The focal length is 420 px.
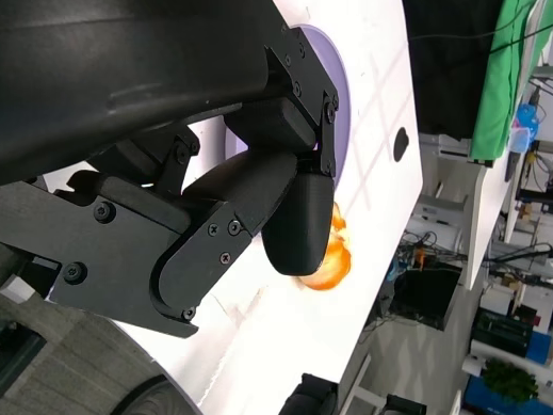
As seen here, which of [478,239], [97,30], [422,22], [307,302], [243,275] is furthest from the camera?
[478,239]

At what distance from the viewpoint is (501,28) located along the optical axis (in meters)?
0.823

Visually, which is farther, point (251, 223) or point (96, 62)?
point (251, 223)

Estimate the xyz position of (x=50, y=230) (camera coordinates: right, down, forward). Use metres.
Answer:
(-0.040, 0.004, 0.074)

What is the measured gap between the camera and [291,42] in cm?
11.8

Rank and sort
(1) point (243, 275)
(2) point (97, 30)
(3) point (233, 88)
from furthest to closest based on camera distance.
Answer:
(1) point (243, 275), (3) point (233, 88), (2) point (97, 30)

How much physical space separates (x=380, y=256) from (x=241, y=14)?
724 millimetres

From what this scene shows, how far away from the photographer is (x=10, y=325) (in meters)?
0.814

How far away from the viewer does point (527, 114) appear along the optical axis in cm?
129.3

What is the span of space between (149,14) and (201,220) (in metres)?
0.046

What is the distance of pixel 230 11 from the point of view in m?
0.081

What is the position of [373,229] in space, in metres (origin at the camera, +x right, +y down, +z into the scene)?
(0.161, 0.037, 0.705)

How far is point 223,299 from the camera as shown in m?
0.397

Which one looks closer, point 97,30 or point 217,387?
point 97,30

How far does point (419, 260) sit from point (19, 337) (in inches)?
87.14

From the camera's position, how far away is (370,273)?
0.735m

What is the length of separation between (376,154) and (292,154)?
541mm

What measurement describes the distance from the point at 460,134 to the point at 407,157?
13.89 inches

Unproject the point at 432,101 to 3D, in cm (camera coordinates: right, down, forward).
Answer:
(37.5, -25.5, 101.3)

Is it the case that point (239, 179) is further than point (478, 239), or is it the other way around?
point (478, 239)

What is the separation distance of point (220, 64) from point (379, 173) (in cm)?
62.2

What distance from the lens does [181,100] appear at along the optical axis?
7.2 cm

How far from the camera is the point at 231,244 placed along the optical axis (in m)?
0.106
